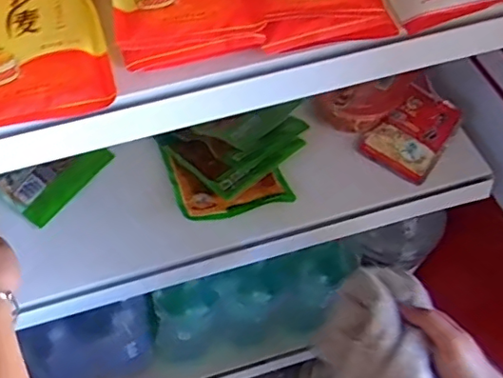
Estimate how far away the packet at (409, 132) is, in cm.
75.0
